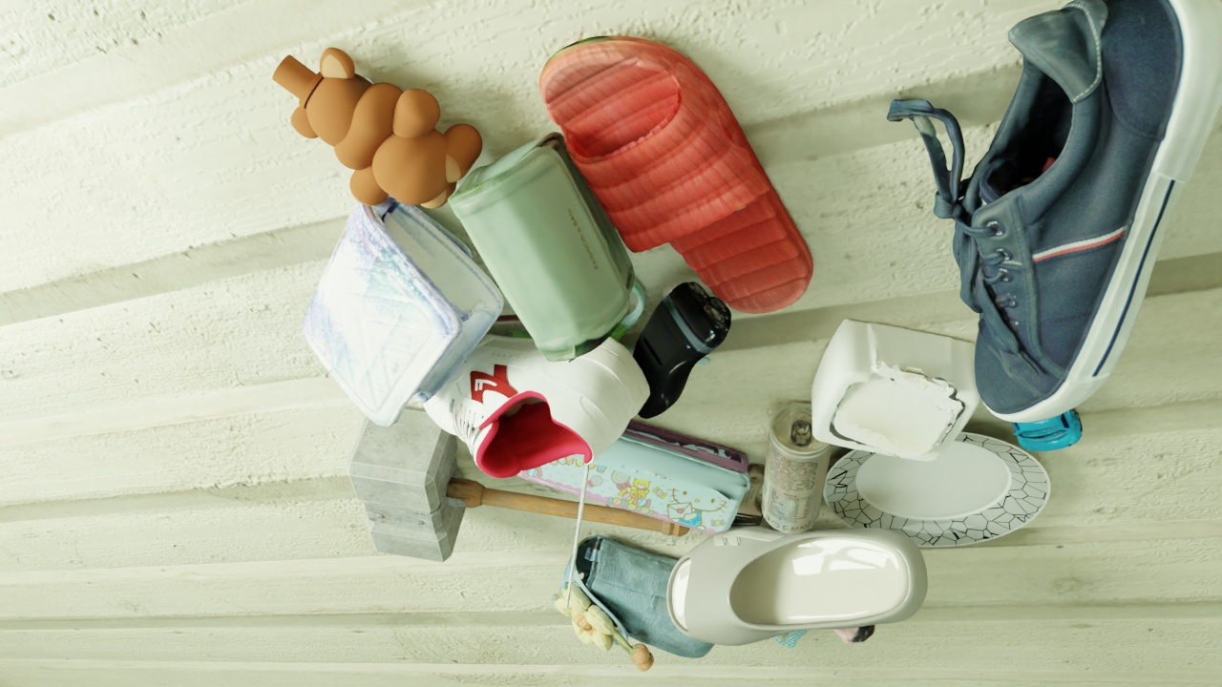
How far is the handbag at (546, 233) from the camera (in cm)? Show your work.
Edges: (509, 153), (618, 339)
True size across the view ≈ 13.7 cm
Apparent size = √((618 - 509)² + (339 - 153)²) = 216 px
Focal length ≈ 880 px
Distance = focal length · true size / apparent size = 880 · 13.7 / 216 = 55.8 cm
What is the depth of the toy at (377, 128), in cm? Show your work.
Edges: (279, 63), (454, 191)
True size across the view ≈ 13.9 cm
Apparent size = √((454 - 279)² + (191 - 63)²) = 217 px
Distance = focal length · true size / apparent size = 880 · 13.9 / 217 = 56.4 cm
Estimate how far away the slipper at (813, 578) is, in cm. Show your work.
Edges: (667, 585), (926, 585)
True size across the view ≈ 24.1 cm
Apparent size = 926 - 667 = 259 px
Distance = focal length · true size / apparent size = 880 · 24.1 / 259 = 81.9 cm
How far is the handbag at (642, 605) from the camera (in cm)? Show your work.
Edges: (581, 540), (710, 649)
True size across the view ≈ 18.5 cm
Apparent size = √((710 - 581)² + (649 - 540)²) = 169 px
Distance = focal length · true size / apparent size = 880 · 18.5 / 169 = 96.3 cm
